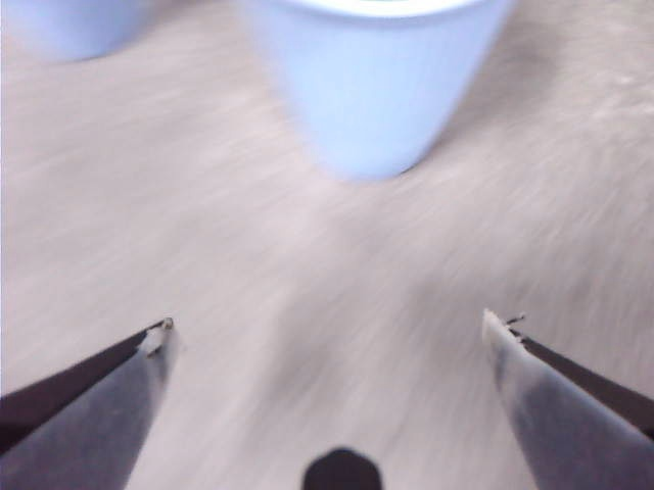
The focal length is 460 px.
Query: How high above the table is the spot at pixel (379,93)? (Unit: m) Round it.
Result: 0.08
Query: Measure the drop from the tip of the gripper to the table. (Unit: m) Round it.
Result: 0.05
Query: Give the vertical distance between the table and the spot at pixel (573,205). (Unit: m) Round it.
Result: 0.00
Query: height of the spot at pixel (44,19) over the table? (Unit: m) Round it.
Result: 0.03
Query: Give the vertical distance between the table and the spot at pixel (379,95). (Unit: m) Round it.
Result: 0.08
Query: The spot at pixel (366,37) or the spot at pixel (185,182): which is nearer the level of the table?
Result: spot at pixel (185,182)
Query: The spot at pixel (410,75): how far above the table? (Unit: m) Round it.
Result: 0.09
